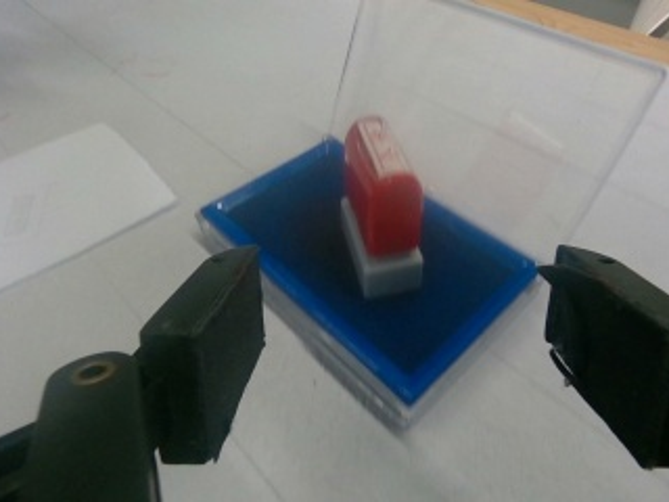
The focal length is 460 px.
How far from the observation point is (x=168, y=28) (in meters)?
0.405

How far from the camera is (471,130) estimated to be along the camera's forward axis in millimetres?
232

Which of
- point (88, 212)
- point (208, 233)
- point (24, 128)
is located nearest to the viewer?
point (208, 233)

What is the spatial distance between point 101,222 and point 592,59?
23.6 cm

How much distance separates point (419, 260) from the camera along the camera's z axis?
0.574ft

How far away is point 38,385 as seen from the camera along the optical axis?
179 millimetres

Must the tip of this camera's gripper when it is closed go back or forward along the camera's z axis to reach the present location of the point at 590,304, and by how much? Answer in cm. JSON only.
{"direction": "back", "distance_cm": 3.0}

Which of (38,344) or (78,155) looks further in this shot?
(78,155)

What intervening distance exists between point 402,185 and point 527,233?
0.097 m

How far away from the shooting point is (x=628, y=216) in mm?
222

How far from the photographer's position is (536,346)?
0.177 meters

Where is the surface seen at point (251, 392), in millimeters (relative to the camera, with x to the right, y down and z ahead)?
(-30, 53, 172)

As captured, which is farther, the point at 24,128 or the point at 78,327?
the point at 24,128

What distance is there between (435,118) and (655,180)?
0.418 ft

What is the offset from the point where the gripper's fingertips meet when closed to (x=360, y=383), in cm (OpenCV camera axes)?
(-0.7, 4.3, 5.8)

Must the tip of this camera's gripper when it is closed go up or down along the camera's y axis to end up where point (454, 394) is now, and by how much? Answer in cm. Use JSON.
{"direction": "down", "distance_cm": 4.7}

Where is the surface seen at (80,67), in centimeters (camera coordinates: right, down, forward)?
(-19.4, -14.0, 36.0)

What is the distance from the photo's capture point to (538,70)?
19.0cm

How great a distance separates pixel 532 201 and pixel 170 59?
11.62 inches

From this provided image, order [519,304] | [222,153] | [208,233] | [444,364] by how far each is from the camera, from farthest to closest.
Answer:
[222,153], [208,233], [519,304], [444,364]

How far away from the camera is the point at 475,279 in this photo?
0.182 m

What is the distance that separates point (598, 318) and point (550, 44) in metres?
0.144

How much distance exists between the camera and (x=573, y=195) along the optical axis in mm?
212

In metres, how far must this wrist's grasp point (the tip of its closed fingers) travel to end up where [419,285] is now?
0.072

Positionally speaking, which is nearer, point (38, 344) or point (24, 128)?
point (38, 344)

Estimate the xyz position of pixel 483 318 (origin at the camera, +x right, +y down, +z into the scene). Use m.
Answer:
(0.057, 0.026, 0.169)

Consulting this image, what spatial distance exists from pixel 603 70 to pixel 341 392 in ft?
0.519
